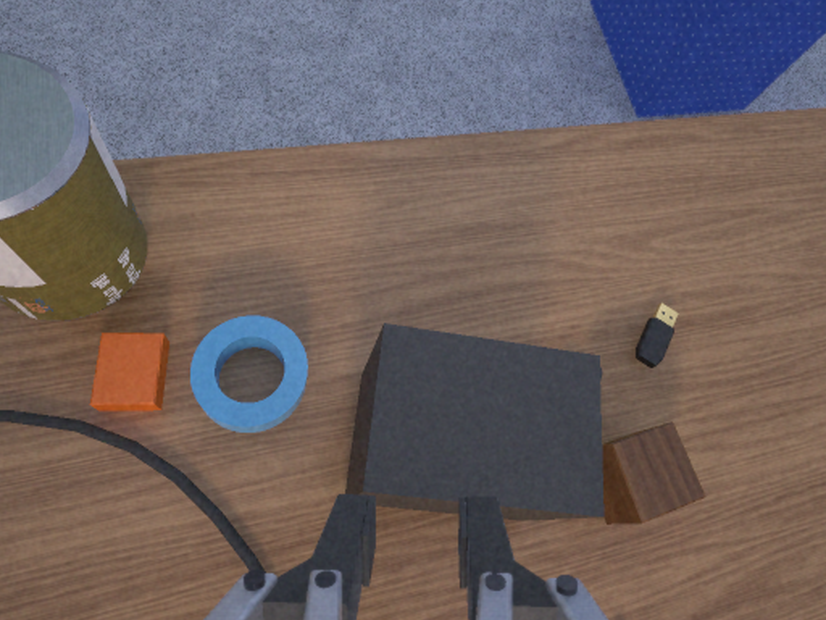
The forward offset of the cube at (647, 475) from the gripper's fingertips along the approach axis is 4.6 inches.
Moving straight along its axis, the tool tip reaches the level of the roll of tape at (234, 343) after 5.3 inches.
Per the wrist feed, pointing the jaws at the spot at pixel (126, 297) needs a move up.
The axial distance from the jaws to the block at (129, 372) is 4.5 inches.
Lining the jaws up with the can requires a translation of 5.4 inches left and 3.3 inches up.
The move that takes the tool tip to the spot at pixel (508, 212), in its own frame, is 1.9 inches right, 2.0 inches up and 9.1 inches forward.
